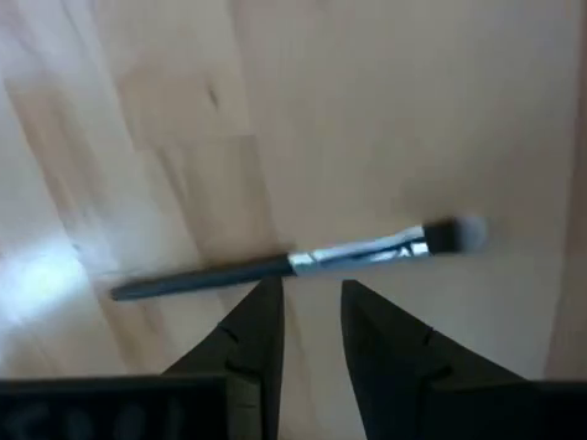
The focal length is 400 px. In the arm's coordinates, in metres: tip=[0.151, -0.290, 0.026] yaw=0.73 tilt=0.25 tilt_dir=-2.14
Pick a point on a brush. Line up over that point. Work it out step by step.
Brush: at (451, 236)
Where the gripper would land: (327, 259)
Offset right in the picture ≈ 0.035 m
Offset up in the picture ≈ 0.013 m
Picture right, in the arm's axes = (cos(yaw), sin(yaw)) = (cos(0.73), sin(0.73)) = (0.745, 0.667)
Picture up, in the arm's axes = (-sin(yaw), cos(yaw)) = (-0.667, 0.745)
Move = offset right × picture right + offset up × picture up = 0.035 × (0.745, 0.667) + 0.013 × (-0.667, 0.745) = (0.017, 0.033) m
Target = tip + move = (0.151, -0.290) + (0.017, 0.033) = (0.168, -0.257) m
Length of the move = √(0.017² + 0.033²) = 0.037 m
Lined up before moving (within 0.02 m)? 0.037 ≥ 0.02, so no
